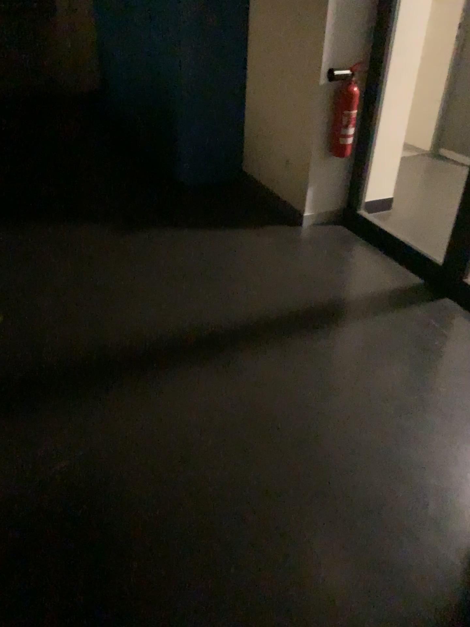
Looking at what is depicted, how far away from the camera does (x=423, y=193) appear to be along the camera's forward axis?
12.9ft

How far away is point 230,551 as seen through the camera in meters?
1.51

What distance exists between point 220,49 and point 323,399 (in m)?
2.59

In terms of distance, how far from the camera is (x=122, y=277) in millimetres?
2787

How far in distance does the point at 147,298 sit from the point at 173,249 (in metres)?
0.55

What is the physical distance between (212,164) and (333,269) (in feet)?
4.93

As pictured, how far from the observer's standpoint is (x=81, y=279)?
2.75 m

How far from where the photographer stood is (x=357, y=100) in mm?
3051

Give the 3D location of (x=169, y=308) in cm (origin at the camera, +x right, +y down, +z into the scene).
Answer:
(-32, 1, 254)

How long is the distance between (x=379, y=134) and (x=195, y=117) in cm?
130

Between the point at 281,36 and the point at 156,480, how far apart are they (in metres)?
2.67

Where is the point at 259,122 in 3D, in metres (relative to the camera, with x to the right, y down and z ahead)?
(0.18, -1.28, 3.64)

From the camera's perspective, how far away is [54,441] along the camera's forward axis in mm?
1823

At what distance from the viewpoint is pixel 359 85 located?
302cm

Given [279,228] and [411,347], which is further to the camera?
[279,228]

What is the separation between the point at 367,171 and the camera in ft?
10.7

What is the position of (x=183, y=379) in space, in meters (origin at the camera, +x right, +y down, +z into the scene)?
(-0.20, 0.29, 2.12)

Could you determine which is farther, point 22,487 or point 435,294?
point 435,294

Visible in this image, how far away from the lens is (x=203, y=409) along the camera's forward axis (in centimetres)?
198

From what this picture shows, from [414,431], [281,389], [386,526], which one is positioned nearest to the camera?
[386,526]

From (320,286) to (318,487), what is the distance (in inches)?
50.7

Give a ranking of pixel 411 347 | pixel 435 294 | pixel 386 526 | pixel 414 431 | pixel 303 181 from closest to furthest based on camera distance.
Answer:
pixel 386 526, pixel 414 431, pixel 411 347, pixel 435 294, pixel 303 181

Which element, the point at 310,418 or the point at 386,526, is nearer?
the point at 386,526
